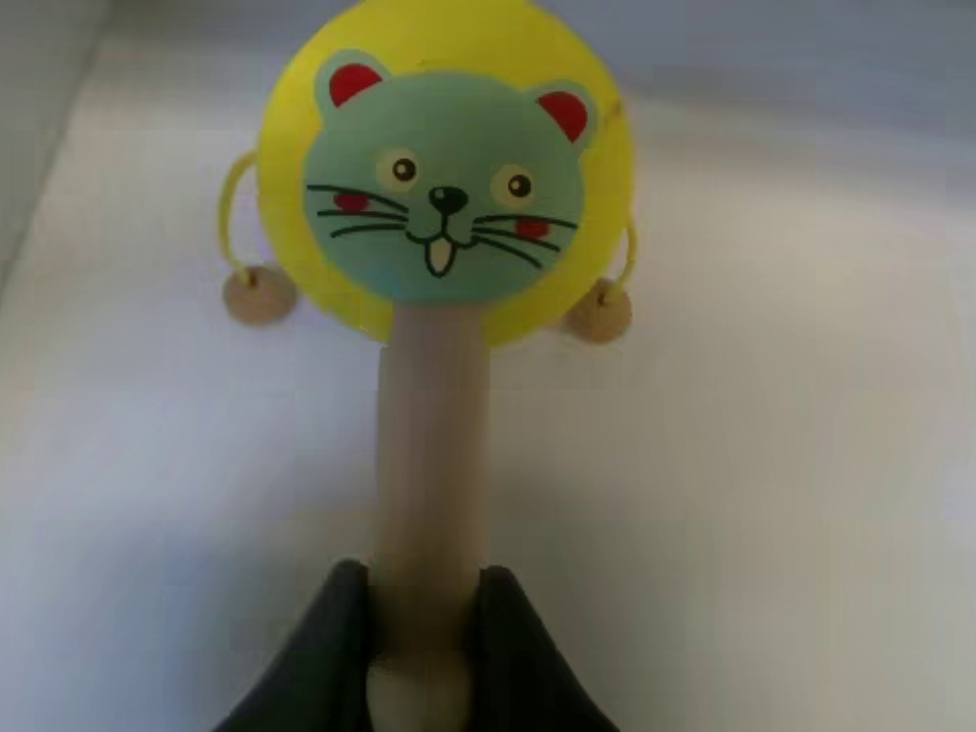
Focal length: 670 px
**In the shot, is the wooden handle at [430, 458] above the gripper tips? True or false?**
True

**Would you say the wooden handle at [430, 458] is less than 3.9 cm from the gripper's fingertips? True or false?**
True

